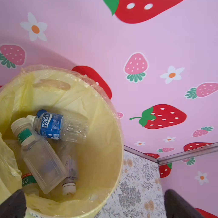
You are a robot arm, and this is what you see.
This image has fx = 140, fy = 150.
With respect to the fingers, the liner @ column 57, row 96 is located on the left.
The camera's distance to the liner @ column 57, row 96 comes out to 38 cm.
